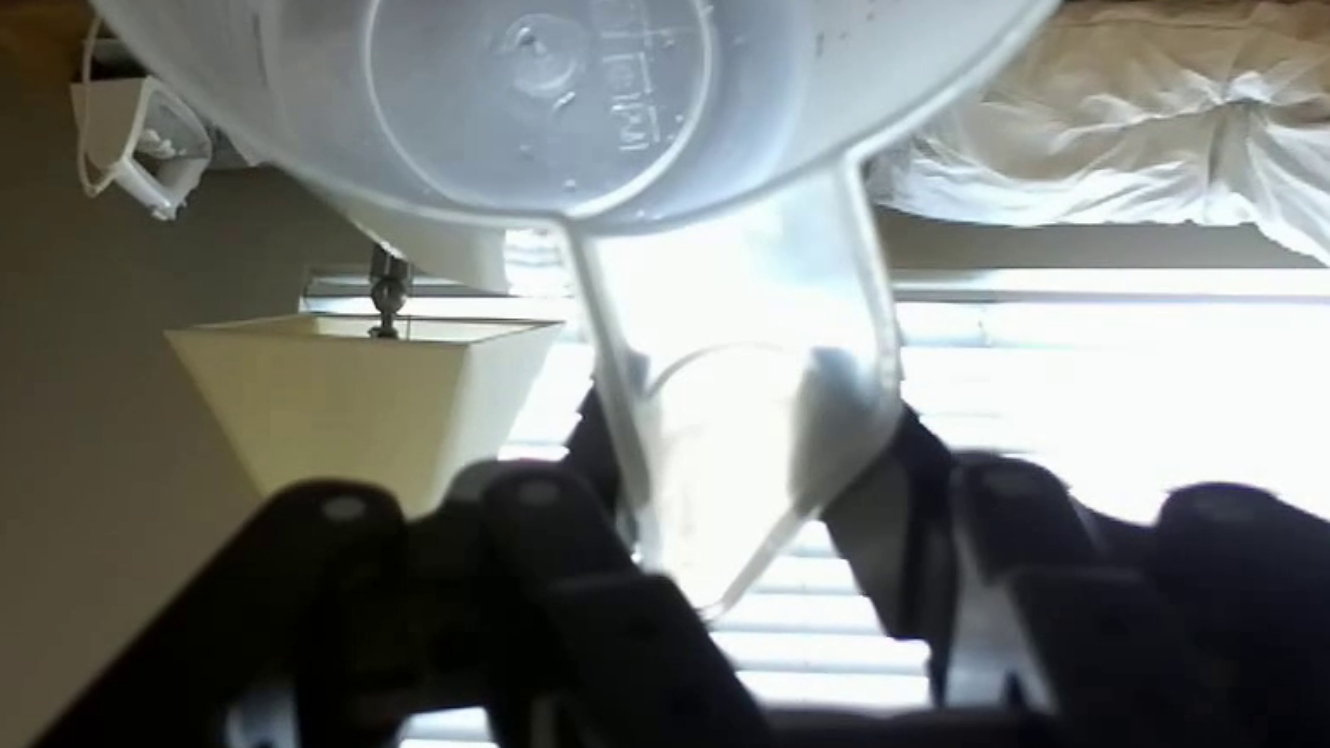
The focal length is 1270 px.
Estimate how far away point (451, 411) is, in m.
1.198
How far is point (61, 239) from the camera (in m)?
1.797
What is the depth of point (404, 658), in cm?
12.3
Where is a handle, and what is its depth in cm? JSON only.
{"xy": [742, 303], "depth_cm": 14.9}
